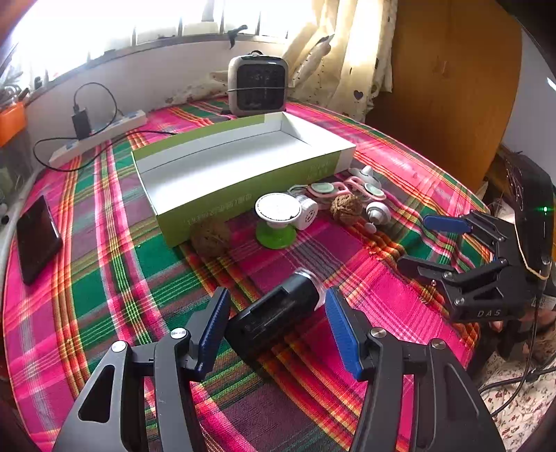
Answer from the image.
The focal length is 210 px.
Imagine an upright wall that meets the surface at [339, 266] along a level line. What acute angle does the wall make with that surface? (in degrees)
90
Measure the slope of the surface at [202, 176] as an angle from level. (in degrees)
1
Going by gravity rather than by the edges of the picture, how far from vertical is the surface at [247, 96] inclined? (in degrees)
6
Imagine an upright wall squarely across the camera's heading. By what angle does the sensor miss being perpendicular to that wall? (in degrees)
45
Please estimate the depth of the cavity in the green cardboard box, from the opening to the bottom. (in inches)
1.4
